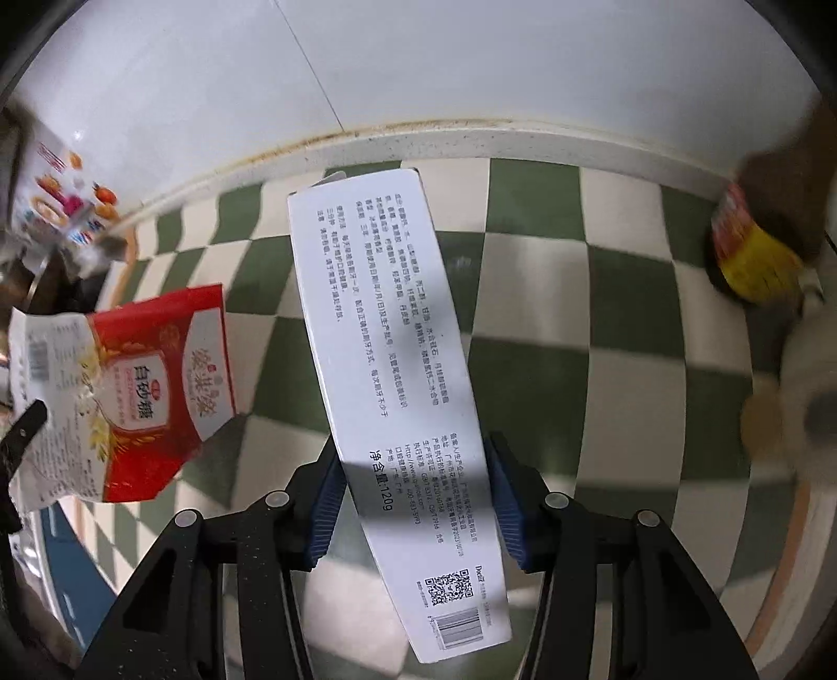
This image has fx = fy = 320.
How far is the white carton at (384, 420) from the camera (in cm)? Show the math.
True span ≈ 4.5 cm
Endpoints: (332, 433), (473, 400)
Apparent span = √((473 - 332)² + (433 - 400)²) = 145 px
Depth = focal length × true span / apparent span = 320 × 4.5 / 145 = 9.9 cm
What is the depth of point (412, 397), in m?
0.097
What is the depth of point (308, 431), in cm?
20.3
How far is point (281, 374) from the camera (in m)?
0.223
